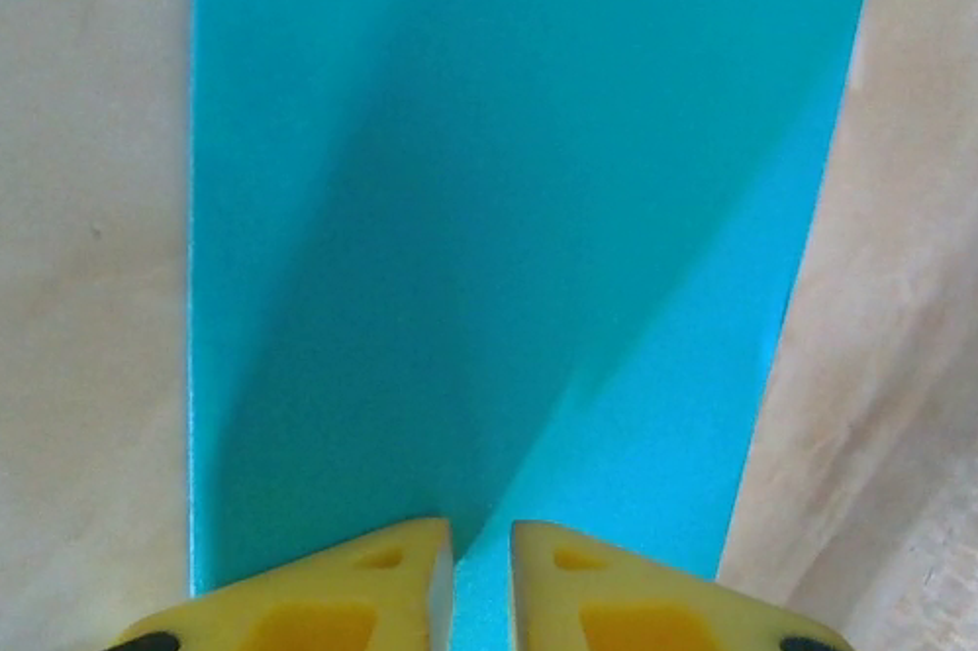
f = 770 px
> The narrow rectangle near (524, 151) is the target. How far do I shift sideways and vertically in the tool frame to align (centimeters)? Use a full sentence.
The sideways and vertical offset from the gripper's axis to the narrow rectangle near (524, 151) is 0.5 cm right and 4.8 cm up.
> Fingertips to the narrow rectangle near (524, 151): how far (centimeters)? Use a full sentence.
The narrow rectangle sits 4.9 cm from the gripper's fingertips.
